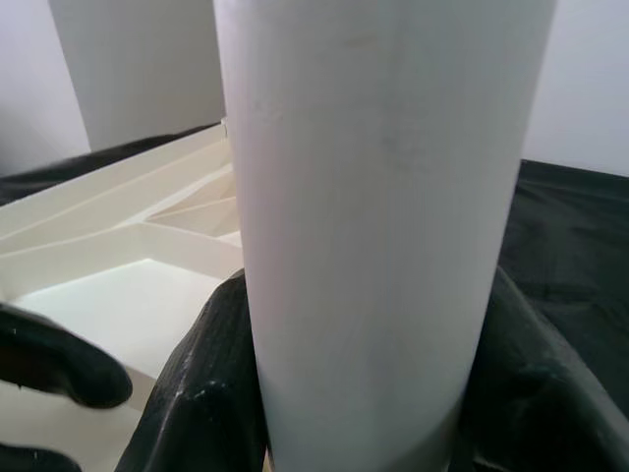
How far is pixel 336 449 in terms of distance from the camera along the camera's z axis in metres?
0.060

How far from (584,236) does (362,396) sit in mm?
440

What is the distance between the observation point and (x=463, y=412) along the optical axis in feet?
0.210

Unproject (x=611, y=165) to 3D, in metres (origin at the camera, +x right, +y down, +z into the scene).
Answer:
(0.328, -0.072, 0.436)

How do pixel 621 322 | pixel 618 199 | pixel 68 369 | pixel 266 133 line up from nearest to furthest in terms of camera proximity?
pixel 266 133
pixel 68 369
pixel 621 322
pixel 618 199

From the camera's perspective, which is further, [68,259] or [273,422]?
[68,259]

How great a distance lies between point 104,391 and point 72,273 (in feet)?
0.537

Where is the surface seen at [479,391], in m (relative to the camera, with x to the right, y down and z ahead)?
(0.025, 0.025, 0.060)

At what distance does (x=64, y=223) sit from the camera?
1.036 feet

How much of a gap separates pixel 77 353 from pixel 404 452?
0.402 feet

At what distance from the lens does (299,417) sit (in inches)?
2.37

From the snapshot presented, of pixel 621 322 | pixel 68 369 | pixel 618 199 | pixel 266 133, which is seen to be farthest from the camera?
pixel 618 199

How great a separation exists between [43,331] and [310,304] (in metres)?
0.127

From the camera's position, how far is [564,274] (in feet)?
1.081

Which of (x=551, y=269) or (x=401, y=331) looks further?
(x=551, y=269)

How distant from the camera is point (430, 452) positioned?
6.3cm

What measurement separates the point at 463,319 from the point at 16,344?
14.8cm

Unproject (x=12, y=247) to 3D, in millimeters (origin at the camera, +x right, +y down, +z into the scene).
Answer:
(-214, 12, 277)

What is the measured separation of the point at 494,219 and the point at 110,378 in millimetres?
137

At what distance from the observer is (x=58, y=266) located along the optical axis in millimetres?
267

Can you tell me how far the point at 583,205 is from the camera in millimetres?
456

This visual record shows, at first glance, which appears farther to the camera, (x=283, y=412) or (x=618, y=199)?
(x=618, y=199)

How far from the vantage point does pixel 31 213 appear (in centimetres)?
30.7
